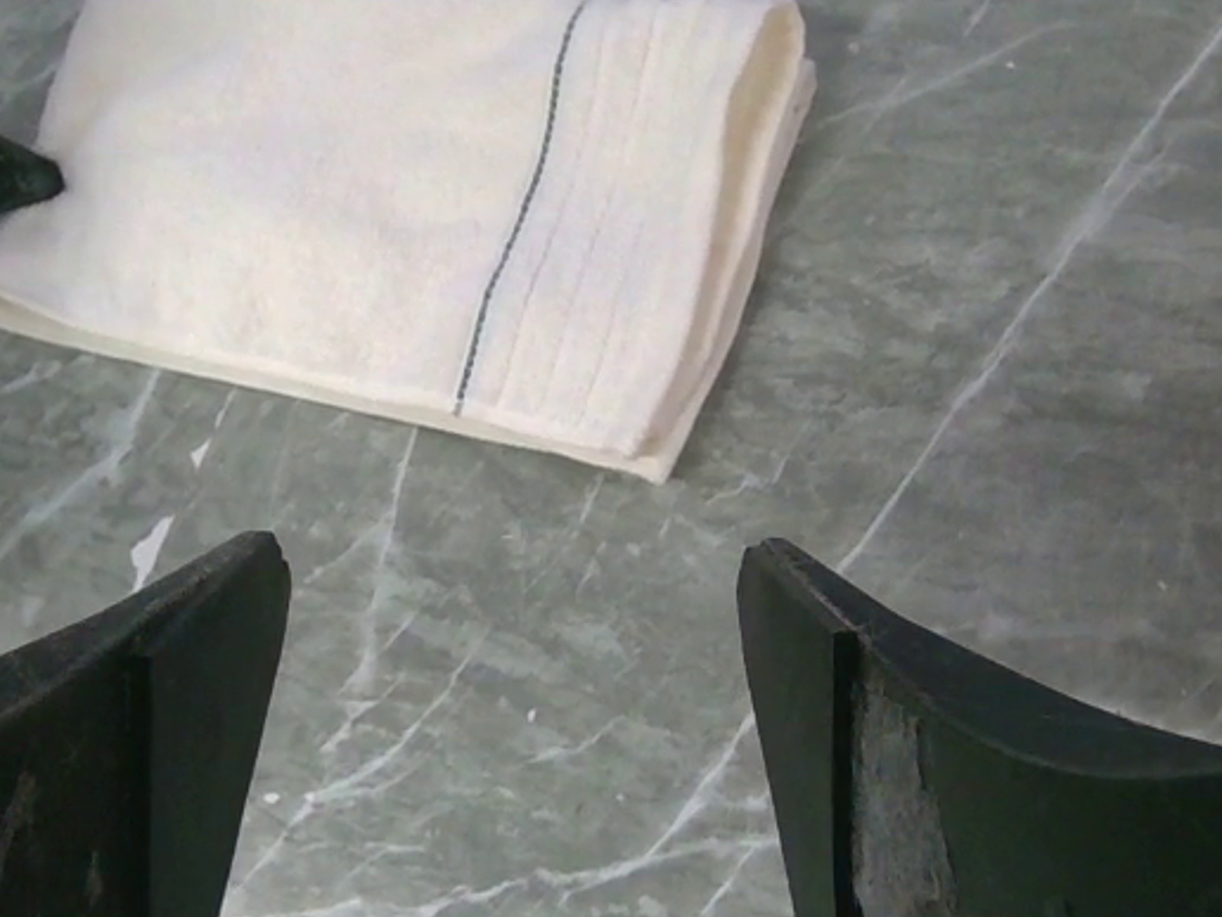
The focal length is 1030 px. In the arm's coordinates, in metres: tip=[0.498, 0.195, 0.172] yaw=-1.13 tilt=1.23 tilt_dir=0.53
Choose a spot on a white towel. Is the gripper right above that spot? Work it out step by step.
White towel: at (408, 214)
Where the gripper would land: (674, 684)
Gap right in the picture ~ -0.084 m
Gap up in the picture ~ 0.160 m
Picture right, in the arm's axes = (cos(yaw), sin(yaw)) = (cos(-1.13), sin(-1.13)) = (0.427, -0.904)
Picture up, in the arm's axes = (-sin(yaw), cos(yaw)) = (0.904, 0.427)
Move = gap right * picture right + gap up * picture up = -0.084 * (0.427, -0.904) + 0.160 * (0.904, 0.427) = (0.109, 0.144) m
New position = tip + move = (0.498, 0.195) + (0.109, 0.144) = (0.607, 0.339) m
Length of the move = sqrt(0.109**2 + 0.144**2) = 0.181 m
Lined up (within 0.02 m)? 0.181 >= 0.02, so no
